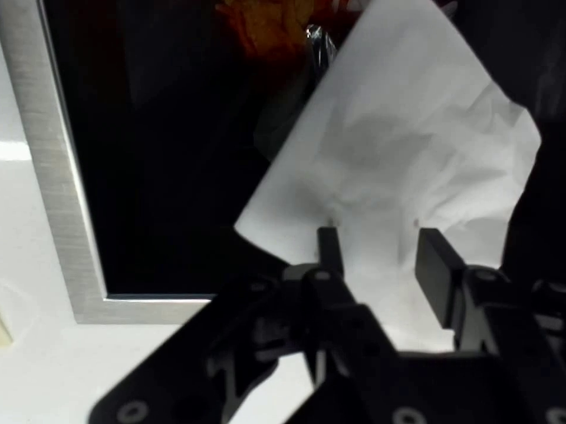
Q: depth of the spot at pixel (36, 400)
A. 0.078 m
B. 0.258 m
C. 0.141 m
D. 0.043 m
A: B
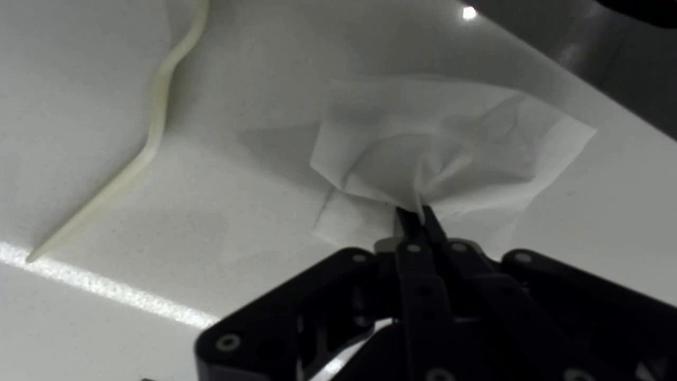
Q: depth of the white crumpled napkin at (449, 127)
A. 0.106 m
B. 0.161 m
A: B
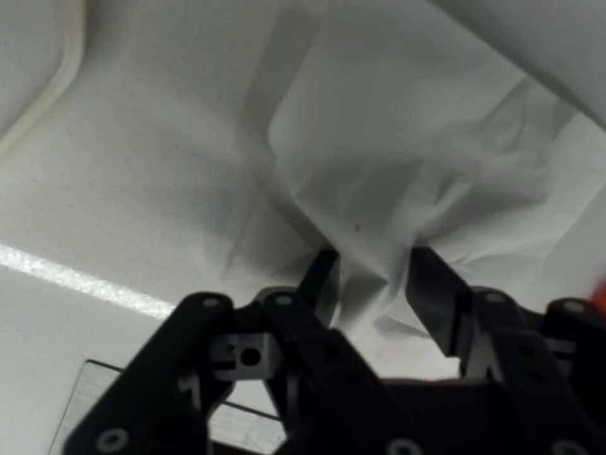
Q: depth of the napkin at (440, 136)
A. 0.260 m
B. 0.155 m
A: B
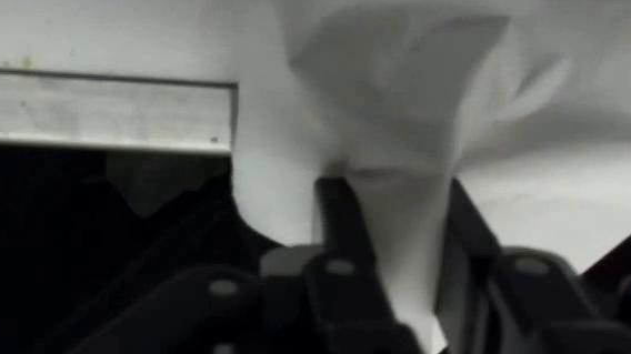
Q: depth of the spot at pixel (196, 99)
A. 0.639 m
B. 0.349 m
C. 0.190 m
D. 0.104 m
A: C
